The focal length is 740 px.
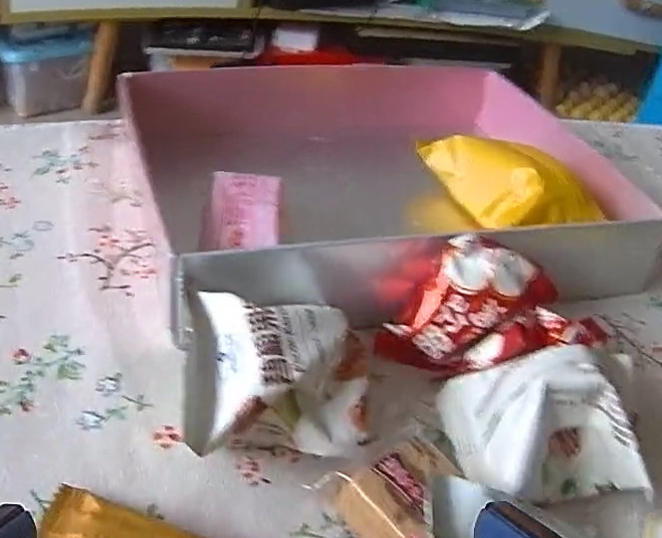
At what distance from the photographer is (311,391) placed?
0.815 feet

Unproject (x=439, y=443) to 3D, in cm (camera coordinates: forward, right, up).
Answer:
(27.6, 4.2, -6.6)

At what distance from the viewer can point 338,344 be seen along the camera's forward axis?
0.846 feet

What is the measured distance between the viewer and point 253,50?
46.54 inches

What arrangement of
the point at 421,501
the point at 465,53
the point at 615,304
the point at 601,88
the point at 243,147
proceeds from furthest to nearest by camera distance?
the point at 601,88
the point at 465,53
the point at 243,147
the point at 615,304
the point at 421,501

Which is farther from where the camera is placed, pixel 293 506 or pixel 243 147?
pixel 243 147

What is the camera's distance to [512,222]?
35.3cm

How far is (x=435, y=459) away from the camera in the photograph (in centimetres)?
24.2

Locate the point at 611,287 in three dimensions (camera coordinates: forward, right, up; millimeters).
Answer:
(367, 146, -8)

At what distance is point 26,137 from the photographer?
0.427 metres

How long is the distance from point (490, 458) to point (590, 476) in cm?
4.5

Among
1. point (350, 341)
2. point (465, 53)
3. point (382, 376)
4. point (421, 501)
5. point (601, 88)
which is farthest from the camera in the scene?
point (601, 88)

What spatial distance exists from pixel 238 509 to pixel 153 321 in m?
0.102

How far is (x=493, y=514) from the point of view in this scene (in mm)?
126

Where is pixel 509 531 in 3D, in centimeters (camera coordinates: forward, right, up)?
(12.0, 3.2, -4.5)

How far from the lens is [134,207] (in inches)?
14.93

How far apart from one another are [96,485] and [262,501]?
0.057m

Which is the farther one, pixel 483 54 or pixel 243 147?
pixel 483 54

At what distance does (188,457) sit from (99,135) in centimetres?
25.9

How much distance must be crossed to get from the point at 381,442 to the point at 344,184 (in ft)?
0.625

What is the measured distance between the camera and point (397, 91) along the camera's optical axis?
481 millimetres

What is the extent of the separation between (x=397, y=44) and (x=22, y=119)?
655 millimetres

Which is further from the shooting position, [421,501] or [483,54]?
[483,54]
